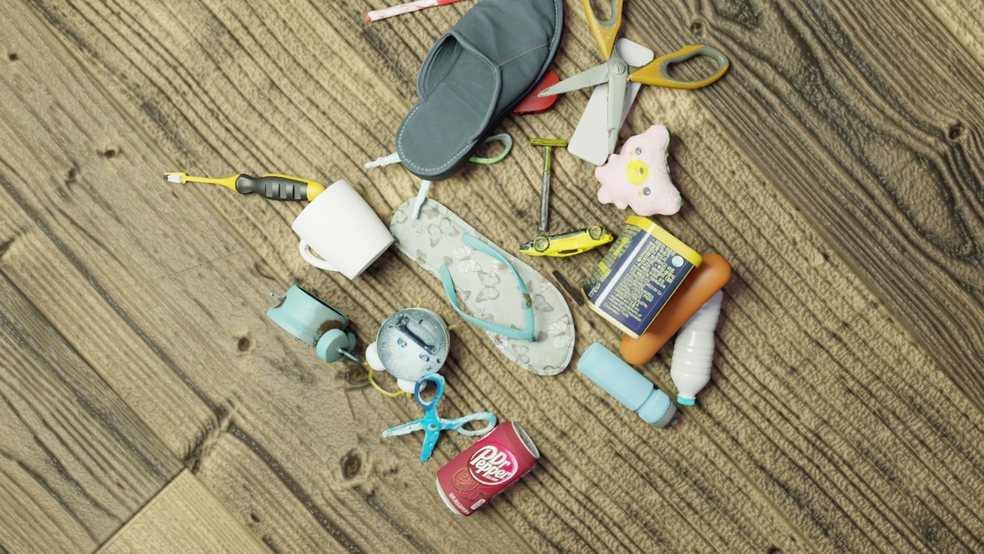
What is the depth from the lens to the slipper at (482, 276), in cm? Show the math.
Edges: (407, 200), (570, 362)
Actual span across the line of sight ≈ 26.3 cm
Span in pixels = sqrt((570 - 407)^2 + (362 - 200)^2) = 230 px
Focal length ≈ 710 px
Distance = focal length * actual span / span in pixels = 710 * 26.3 / 230 = 81.2 cm
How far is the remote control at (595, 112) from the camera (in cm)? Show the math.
Edges: (637, 43), (583, 160)
Actual span across the line of sight ≈ 14.5 cm
Span in pixels = sqrt((637 - 583)^2 + (160 - 43)^2) = 129 px
Distance = focal length * actual span / span in pixels = 710 * 14.5 / 129 = 79.8 cm
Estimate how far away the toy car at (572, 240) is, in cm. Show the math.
Edges: (521, 251), (612, 234)
Actual span across the line of sight ≈ 10.5 cm
Span in pixels = sqrt((612 - 521)^2 + (251 - 234)^2) = 93 px
Distance = focal length * actual span / span in pixels = 710 * 10.5 / 93 = 80.2 cm
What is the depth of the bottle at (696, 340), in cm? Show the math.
Edges: (708, 299), (691, 405)
Actual span across the line of sight ≈ 12.2 cm
Span in pixels = sqrt((708 - 691)^2 + (405 - 299)^2) = 107 px
Distance = focal length * actual span / span in pixels = 710 * 12.2 / 107 = 81.0 cm
